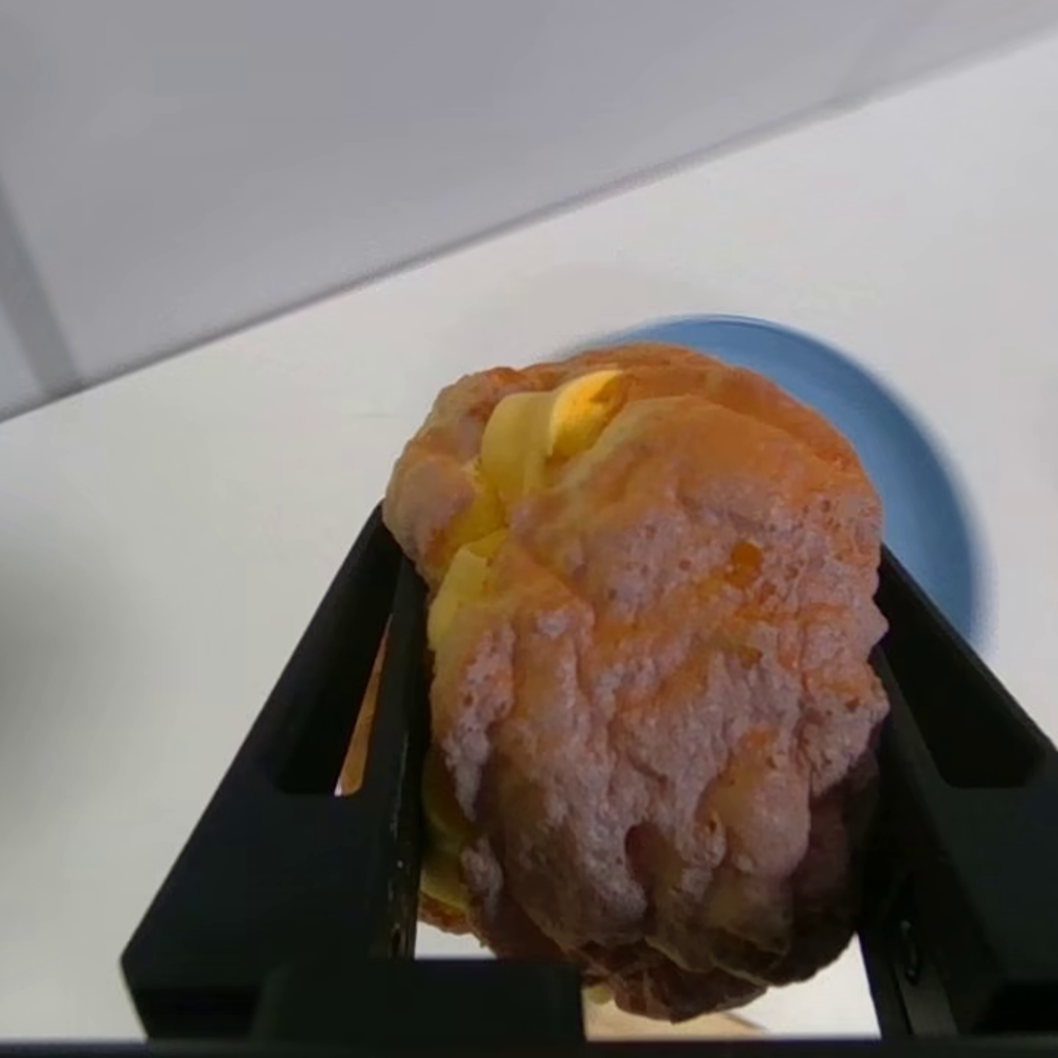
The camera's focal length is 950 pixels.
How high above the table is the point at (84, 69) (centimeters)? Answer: Its height is 15 centimetres.
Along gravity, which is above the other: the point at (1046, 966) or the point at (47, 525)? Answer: It's the point at (1046, 966).
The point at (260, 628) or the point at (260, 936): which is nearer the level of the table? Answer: The point at (260, 628) is lower.
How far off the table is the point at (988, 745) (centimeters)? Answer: It's 27 centimetres up.
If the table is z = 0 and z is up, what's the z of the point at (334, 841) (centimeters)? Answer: Its height is 26 centimetres.
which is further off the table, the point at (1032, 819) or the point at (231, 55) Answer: It's the point at (1032, 819).
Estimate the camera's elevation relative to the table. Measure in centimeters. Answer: The camera is at 35 centimetres.
